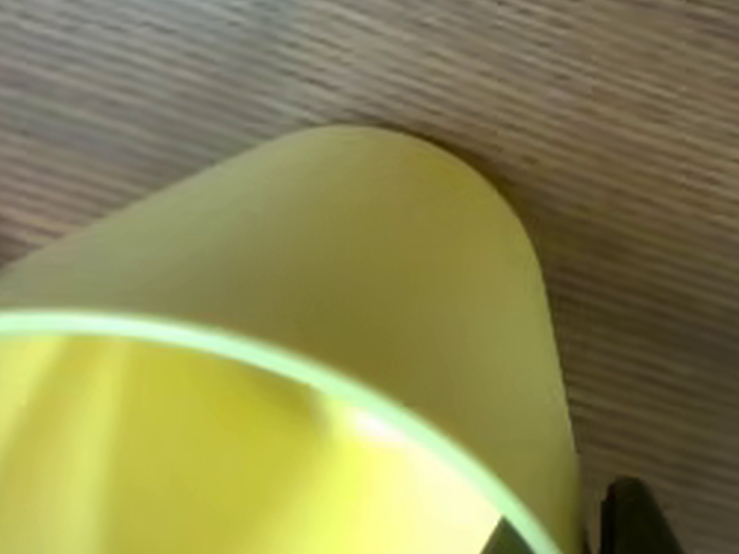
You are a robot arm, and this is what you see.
For pixel [466, 531] versus pixel [684, 490], the deeper object is pixel [684, 490].
For pixel [78, 520] versus pixel [731, 523], the deeper object is pixel [731, 523].
The distance from the camera to pixel [310, 487] comes out to 0.16 m.
Pixel [310, 487] lies at a distance from pixel [731, 523] of about 0.07 m.
The real-world distance between pixel [711, 540] and pixel [466, 531] is approximately 0.06 m.
The actual distance between pixel [684, 490] and pixel [78, 520] is close to 0.10 m.
The z-distance from the camera to pixel [319, 1] is 0.15 m.
